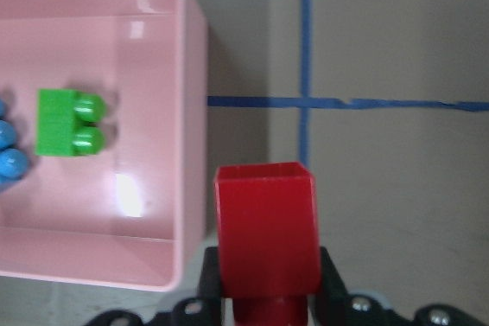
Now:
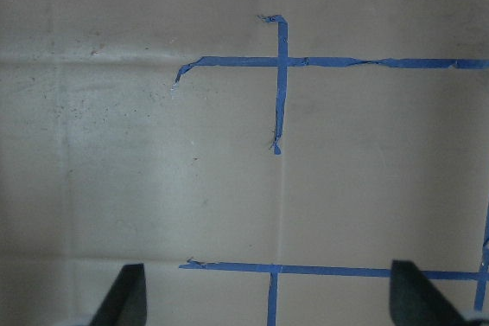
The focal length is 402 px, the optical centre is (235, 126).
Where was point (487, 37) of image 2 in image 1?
out of view
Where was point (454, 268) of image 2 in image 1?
out of view
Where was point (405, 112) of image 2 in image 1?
out of view
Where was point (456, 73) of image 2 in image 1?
out of view
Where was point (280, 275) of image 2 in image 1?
out of view
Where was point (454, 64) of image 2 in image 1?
out of view
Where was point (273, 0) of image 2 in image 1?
hidden
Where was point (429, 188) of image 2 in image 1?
out of view
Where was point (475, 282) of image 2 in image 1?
out of view
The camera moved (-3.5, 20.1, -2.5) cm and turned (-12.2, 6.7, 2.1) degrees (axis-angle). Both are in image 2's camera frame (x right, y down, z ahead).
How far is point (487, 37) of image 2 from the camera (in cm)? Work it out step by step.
In image 1: out of view, so can't triangulate
Depth ≈ 41.5 cm
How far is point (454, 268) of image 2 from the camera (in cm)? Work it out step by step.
In image 1: out of view, so can't triangulate
Depth ≈ 46.1 cm
